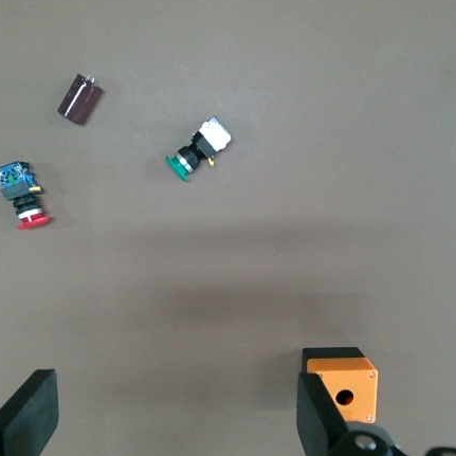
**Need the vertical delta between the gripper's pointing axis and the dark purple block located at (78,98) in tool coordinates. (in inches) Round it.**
up: 7 inches

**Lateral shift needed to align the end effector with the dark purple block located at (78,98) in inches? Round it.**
left: 5 inches

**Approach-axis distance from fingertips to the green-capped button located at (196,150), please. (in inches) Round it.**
13 inches

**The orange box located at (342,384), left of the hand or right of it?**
right

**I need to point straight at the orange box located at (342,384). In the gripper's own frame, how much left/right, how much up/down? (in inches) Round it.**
right: 7 inches, down: 6 inches

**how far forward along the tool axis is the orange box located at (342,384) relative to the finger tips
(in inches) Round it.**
12 inches

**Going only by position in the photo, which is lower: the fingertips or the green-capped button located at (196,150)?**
the fingertips

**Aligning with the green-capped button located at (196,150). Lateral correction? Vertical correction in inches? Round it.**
right: 0 inches, up: 5 inches

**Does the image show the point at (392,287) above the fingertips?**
yes

